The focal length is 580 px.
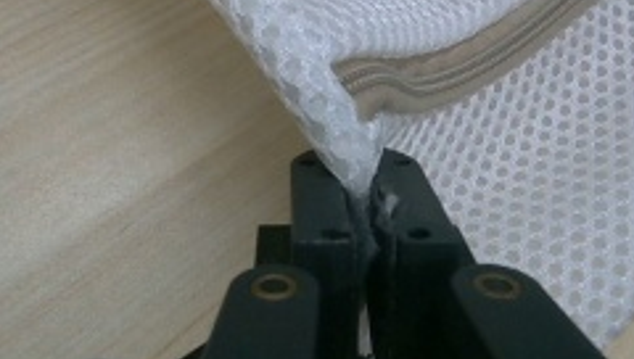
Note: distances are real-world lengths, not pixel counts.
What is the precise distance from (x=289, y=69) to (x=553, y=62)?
0.318ft

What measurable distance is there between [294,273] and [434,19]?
0.300 ft

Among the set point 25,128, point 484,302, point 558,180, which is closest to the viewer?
point 484,302

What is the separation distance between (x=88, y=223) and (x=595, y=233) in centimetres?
10.9

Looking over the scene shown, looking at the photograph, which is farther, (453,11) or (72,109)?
(453,11)

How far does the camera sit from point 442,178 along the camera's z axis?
0.124 metres

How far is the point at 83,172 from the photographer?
115 mm

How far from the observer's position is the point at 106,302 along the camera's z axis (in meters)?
0.109

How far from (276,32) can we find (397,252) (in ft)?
0.127

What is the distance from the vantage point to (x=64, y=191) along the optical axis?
11.3 cm

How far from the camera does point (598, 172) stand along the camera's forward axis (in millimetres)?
144

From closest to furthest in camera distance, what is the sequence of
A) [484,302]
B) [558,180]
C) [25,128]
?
[484,302]
[25,128]
[558,180]

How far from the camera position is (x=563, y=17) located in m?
0.157

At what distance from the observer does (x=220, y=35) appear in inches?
5.38

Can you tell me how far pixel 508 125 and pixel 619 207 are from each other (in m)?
0.033

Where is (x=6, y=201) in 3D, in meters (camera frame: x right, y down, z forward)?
(-0.060, 0.004, 0.109)

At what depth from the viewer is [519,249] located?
0.385 ft

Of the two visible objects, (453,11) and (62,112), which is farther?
(453,11)

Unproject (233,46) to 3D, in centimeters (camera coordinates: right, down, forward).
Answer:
(-2.0, -3.2, 13.7)

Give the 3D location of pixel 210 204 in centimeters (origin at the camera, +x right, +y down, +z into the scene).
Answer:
(-2.3, 0.5, 12.1)

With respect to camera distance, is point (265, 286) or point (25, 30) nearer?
point (265, 286)

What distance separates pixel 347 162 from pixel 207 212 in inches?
1.65

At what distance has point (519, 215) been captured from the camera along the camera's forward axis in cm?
12.4
